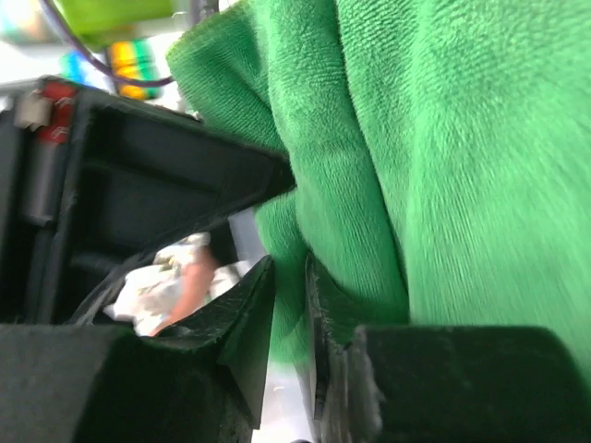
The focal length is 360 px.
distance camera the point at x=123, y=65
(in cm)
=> 196.2 centimetres from the camera.
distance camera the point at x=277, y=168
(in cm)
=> 14.6 centimetres from the camera.
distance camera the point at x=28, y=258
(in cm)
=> 13.4 centimetres from the camera.
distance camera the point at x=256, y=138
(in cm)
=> 14.5 centimetres from the camera.
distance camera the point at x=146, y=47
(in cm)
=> 196.3 centimetres from the camera.
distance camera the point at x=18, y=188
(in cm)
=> 12.6 centimetres from the camera.
